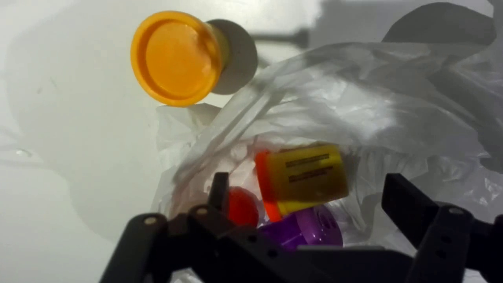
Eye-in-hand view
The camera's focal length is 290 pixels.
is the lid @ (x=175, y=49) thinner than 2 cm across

No

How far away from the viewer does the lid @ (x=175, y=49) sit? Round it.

0.16 m

